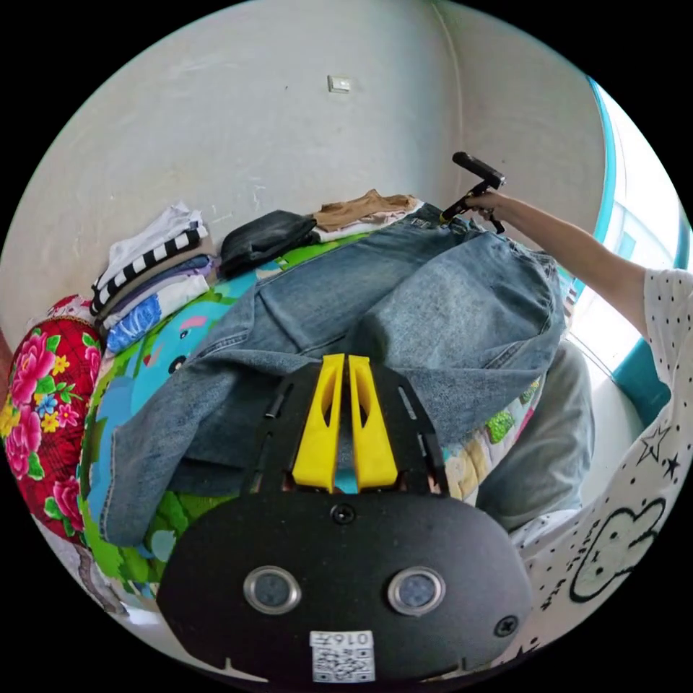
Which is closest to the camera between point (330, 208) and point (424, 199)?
Point (330, 208).
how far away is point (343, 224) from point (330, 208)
About 9.3 in.
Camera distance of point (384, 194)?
About 40.5 in.
